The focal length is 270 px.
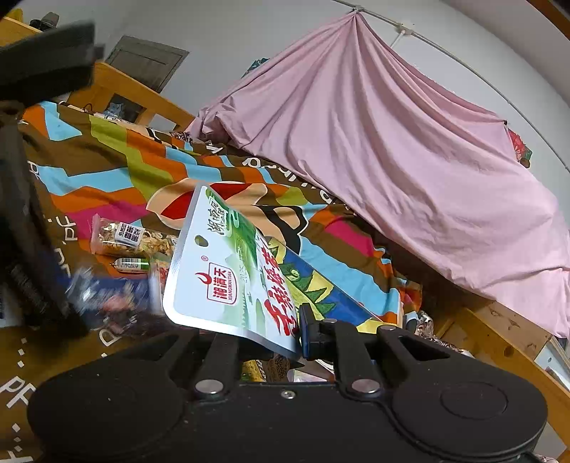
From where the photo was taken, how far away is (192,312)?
0.081m

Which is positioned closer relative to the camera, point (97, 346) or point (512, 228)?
point (97, 346)

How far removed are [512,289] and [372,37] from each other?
1.183 metres

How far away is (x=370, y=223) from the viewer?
75.4 cm

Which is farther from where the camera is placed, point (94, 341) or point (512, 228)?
point (512, 228)

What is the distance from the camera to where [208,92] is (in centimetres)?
122.3

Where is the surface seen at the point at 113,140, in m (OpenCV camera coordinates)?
(-0.341, -0.206, 0.408)

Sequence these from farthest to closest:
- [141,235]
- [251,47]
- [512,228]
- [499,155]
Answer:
[251,47] → [499,155] → [512,228] → [141,235]

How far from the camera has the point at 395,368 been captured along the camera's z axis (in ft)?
0.218

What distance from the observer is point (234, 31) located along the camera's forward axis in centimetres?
115.7

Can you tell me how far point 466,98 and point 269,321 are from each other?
1453 millimetres

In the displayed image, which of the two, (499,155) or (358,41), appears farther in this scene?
(358,41)

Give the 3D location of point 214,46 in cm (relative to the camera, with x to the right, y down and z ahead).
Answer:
(-42.7, -116.3, 119.2)

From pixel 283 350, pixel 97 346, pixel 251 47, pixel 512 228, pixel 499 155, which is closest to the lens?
pixel 283 350

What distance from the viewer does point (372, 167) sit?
799 millimetres

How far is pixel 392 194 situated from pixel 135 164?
2.227ft

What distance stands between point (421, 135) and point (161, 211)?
2.670 feet

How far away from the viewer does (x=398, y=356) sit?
0.067 m

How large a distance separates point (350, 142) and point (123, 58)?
187.3cm

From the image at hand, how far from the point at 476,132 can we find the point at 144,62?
79.55 inches

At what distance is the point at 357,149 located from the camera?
2.756 ft

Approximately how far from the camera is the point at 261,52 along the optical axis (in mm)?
1141

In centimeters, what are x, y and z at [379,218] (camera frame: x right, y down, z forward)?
(26.4, -7.9, 74.3)
